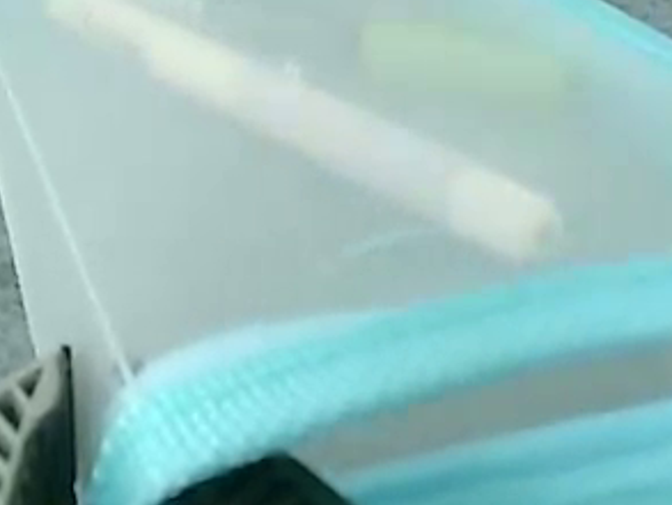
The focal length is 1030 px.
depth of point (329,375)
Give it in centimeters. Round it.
11

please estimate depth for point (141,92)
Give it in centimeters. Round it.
22

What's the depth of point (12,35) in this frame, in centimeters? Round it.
23

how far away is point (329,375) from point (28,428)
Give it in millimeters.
32

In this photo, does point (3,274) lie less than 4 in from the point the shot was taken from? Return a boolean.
false

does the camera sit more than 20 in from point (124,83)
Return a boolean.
false

